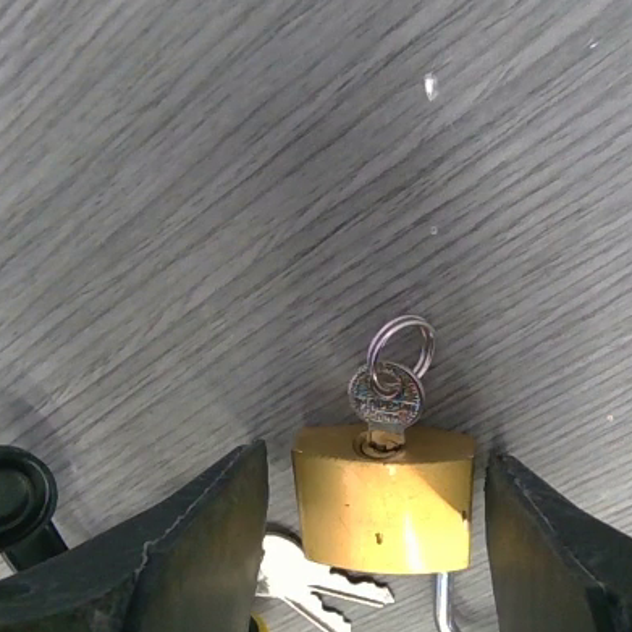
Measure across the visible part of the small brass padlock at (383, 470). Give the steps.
Real span ≈ 4.9 cm
Endpoints: (383, 328), (383, 573)
Span in the image = 573 - 328 = 245 px
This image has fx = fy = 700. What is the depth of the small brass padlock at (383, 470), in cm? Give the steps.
Distance = focal length × real span / span in the image = 700 × 4.9 / 245 = 14.0 cm
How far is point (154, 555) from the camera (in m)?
0.089
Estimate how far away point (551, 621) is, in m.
0.086
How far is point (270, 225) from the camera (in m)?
0.130
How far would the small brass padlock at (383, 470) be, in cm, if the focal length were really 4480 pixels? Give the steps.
Distance = focal length × real span / span in the image = 4480 × 4.9 / 245 = 89.6 cm
